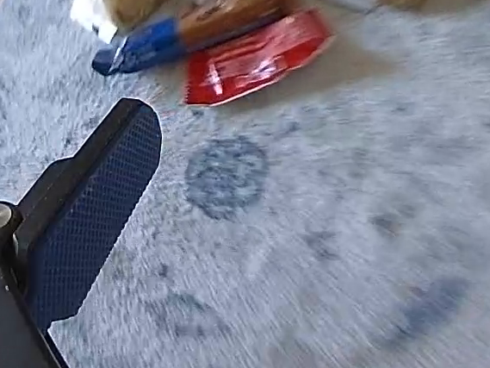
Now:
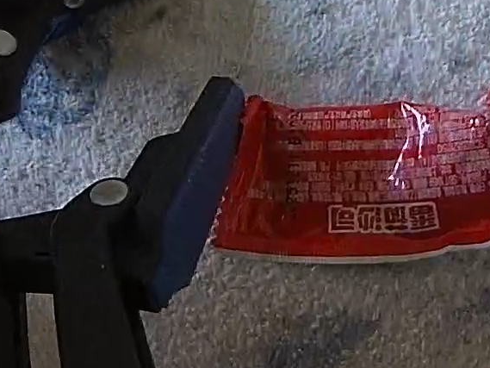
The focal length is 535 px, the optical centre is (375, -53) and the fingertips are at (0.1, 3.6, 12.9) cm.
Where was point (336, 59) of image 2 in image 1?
[417, 135]
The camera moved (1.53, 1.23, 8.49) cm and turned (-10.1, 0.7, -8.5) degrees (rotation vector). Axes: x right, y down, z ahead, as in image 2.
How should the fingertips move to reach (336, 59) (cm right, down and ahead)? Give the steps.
Same point in image 1: (417, 135)
Lens distortion: small
With the camera's turn undone = (417, 135) rotated by (10.1, -0.7, 8.5) degrees = (389, 38)
Parallax in x = 389 - 336 = 53 px
Pixels from centre = 389 - 375 = 14 px
Depth = (focal length × move right - pixels from centre × move ahead) / parallax = (535 × 1.53 - 14 × 8.49) / 53 = (818.55 - 118.86) / 53 = 699.69 / 53 = 13.2 cm
Right of the camera = (x - centre x) × depth / focal length = (336 - 375) × 13.2 / 535 = -1.0 cm
Down from the camera = (y - centre y) × depth / focal length = (59 - (-53)) × 13.2 / 535 = 2.8 cm
Offset = (right, down, depth) - fingertips = (-1.0, 2.8, 13.2) - (0.1, 3.6, 12.9) = (-1.1, -0.8, 0.3) cm
Between the fingers? yes
